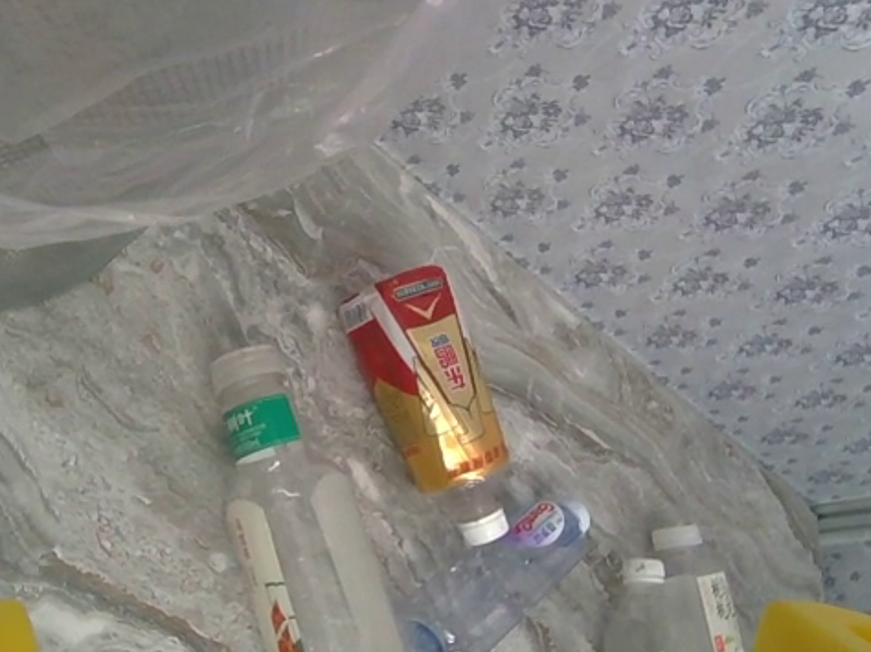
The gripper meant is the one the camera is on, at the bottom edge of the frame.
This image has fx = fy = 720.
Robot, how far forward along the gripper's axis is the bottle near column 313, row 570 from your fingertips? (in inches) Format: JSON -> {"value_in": 8.3}
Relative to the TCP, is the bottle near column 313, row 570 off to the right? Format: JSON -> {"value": false}
